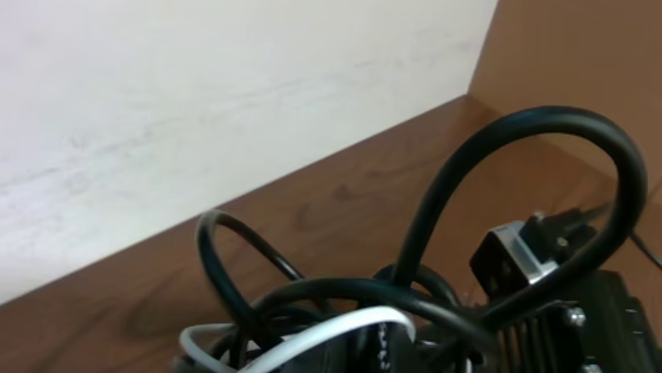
Determine whether the point at (x=322, y=225) is positioned farther from the camera than the point at (x=40, y=98). True or false?
true
Tell me the distance from the camera to the white wall seen at (x=115, y=74).
approx. 0.430 m
Report the depth value at the point at (x=92, y=310).
approx. 0.489 m
In this picture, how far from the camera is the point at (x=41, y=26)?
approx. 0.368 m
For this image, is the point at (x=171, y=113) less than 0.9 m away from the camera? True or false?
true
